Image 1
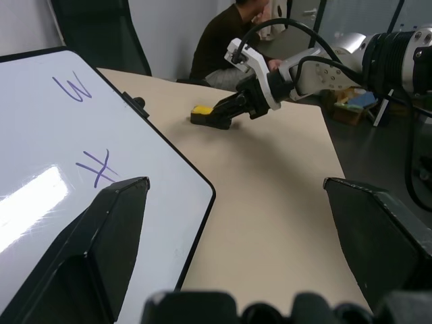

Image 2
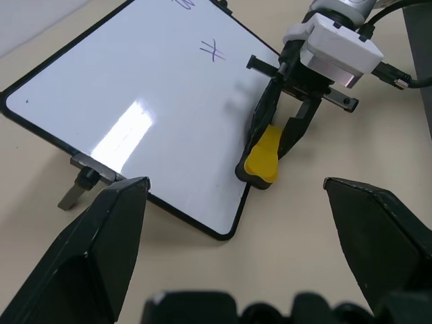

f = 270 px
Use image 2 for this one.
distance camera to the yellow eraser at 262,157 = 25cm
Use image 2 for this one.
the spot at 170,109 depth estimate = 24cm
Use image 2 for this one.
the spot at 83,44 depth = 22cm
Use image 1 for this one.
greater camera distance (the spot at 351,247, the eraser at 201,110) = the eraser at 201,110
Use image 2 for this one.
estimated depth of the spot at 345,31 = 18cm
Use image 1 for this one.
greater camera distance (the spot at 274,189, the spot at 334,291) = the spot at 274,189
